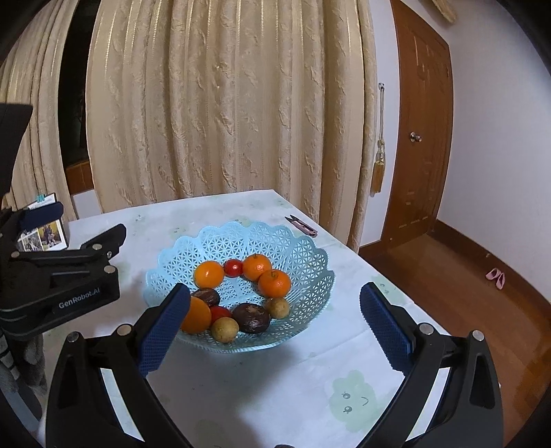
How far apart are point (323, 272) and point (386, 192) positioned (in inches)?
51.40

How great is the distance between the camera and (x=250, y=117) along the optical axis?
29.45 inches

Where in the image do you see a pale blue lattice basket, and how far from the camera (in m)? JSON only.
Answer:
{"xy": [241, 241], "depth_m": 0.321}

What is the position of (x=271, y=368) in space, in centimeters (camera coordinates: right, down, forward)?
(-0.2, 13.8, 17.2)

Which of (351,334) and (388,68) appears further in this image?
(388,68)

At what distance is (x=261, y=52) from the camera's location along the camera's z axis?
616mm

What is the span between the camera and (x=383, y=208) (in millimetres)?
1345

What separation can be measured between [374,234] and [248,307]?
1.434 metres

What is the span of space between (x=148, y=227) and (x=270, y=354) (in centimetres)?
39.1

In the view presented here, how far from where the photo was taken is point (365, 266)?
31.1 centimetres

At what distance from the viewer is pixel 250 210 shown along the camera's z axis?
501 mm

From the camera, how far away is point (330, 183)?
0.922 metres

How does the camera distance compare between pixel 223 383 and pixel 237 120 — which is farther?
pixel 237 120

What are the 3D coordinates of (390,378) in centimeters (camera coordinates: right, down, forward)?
(11.6, 15.2, 14.5)

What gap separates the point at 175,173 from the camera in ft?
2.407

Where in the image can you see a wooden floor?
(482,293)

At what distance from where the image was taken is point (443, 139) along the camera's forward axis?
136.1cm

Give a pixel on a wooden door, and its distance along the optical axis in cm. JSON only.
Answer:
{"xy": [422, 138], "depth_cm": 122.9}

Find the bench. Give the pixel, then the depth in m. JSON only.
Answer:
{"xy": [275, 379], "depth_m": 0.161}

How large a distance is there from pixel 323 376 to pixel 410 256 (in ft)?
5.911

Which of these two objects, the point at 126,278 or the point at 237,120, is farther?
the point at 237,120
